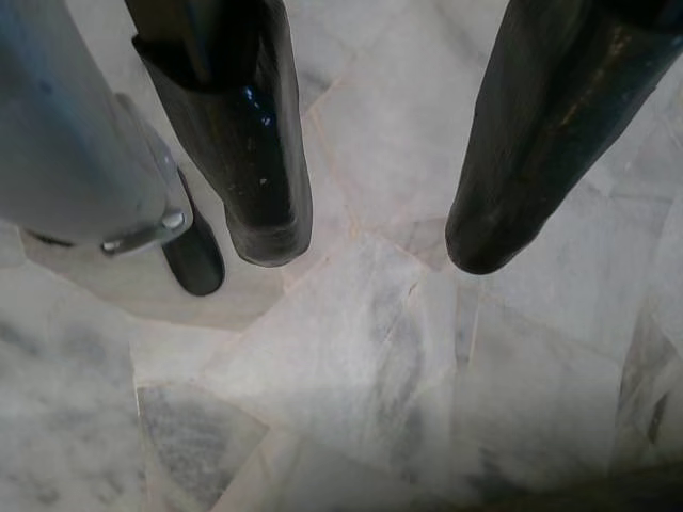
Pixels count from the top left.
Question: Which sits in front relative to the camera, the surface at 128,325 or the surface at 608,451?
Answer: The surface at 128,325.

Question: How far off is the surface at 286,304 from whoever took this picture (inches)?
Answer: 24.6 in.

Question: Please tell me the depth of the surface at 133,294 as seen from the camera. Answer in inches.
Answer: 22.6 in.

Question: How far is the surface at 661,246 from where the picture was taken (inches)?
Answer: 32.6 in.

